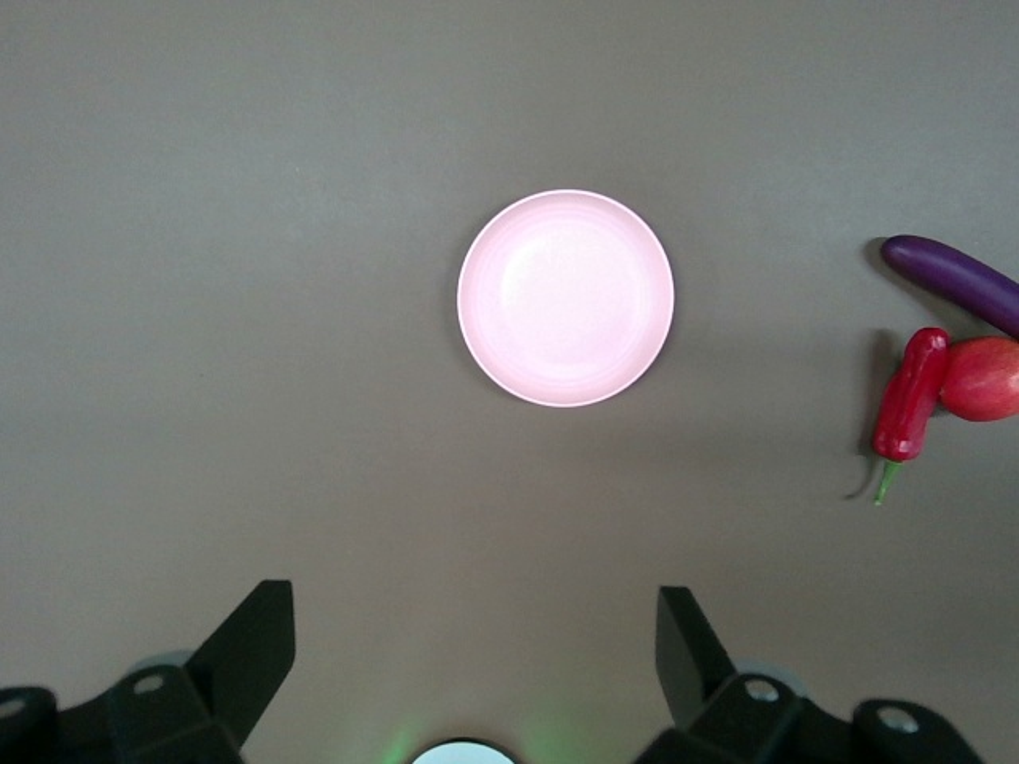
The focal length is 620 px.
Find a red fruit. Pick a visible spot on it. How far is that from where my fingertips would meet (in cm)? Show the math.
Where the fingertips would meet: pixel (475, 622), depth ~ 16.4 cm
Red fruit: pixel (984, 381), depth ~ 54.0 cm
Ahead = object depth - fingertip depth = 54.0 - 16.4 = 37.6 cm
Right of the fingertips ~ 42.6 cm
Down from the fingertips ~ -6.9 cm
Distance = sqrt(ahead**2 + right**2 + down**2) = sqrt(37.6**2 + 42.6**2 + (-6.9)**2) = 57.2 cm
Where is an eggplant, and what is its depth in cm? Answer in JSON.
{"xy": [956, 277], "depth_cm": 54.1}
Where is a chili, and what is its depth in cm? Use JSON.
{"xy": [908, 400], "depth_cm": 57.1}
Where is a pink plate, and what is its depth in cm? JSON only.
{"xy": [566, 298], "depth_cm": 58.5}
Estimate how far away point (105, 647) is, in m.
0.675
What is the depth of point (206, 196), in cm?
57.5
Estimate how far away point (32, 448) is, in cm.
62.8
